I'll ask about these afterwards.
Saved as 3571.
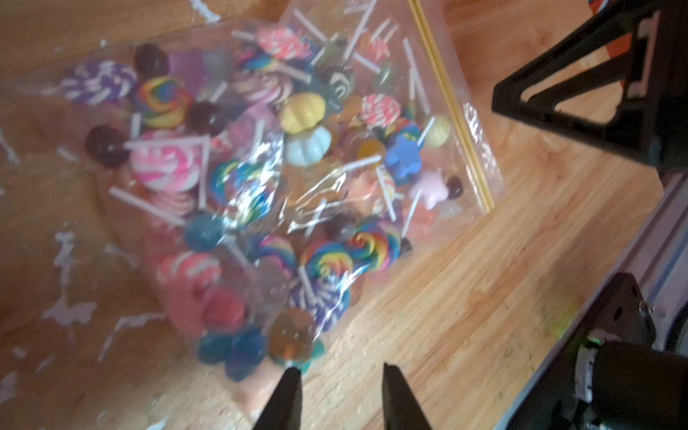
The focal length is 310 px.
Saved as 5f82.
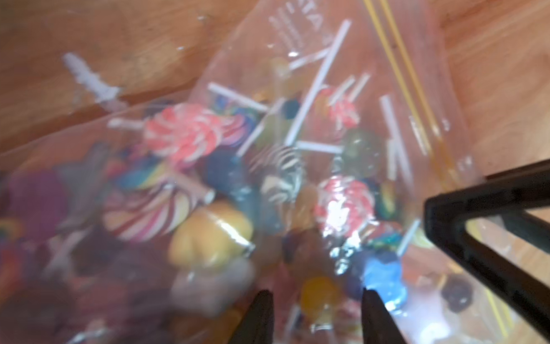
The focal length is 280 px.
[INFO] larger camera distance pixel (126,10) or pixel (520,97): pixel (520,97)
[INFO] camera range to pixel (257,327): 0.081 m
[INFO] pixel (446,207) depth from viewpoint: 0.095 m
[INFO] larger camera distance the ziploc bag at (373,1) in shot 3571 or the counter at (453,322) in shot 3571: the counter
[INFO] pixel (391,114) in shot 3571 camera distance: 0.167 m
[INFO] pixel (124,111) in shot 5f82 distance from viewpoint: 0.111 m
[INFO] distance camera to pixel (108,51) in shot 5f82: 0.113 m
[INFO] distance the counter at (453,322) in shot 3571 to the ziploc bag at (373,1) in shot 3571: 0.192 m
